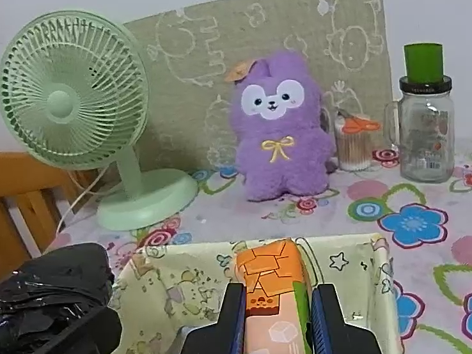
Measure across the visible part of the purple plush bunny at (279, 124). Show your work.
Actual size ~ 12.2 cm
Edge pixels: (234, 130), (320, 120)
Apparent size = sqrt((320 - 234)**2 + (130 - 120)**2) = 87 px
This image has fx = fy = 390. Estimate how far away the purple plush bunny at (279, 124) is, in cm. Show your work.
Distance = focal length * actual size / apparent size = 390 * 12.2 / 87 = 54.7 cm
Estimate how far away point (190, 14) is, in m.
0.569
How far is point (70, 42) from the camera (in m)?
0.390
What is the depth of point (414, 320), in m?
0.314
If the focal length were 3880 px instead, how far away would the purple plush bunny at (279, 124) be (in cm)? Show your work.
Distance = focal length * actual size / apparent size = 3880 * 12.2 / 87 = 544.1 cm
